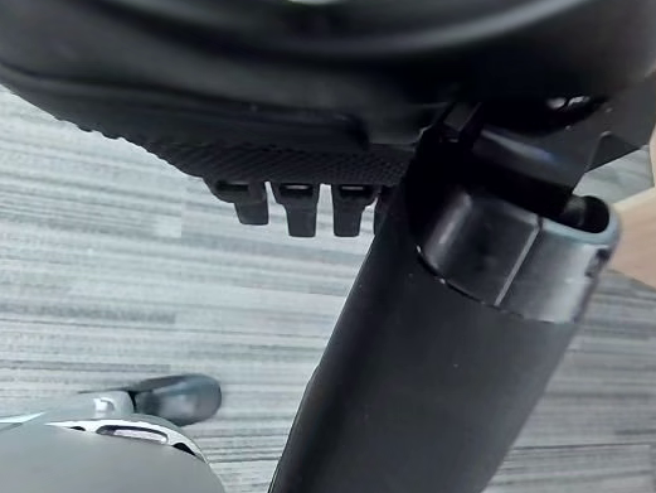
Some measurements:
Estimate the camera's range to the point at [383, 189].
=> Approximately 4.0 inches.
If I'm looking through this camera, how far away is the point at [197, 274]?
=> Approximately 23.5 inches.
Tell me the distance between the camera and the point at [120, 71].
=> Approximately 1.8 inches.
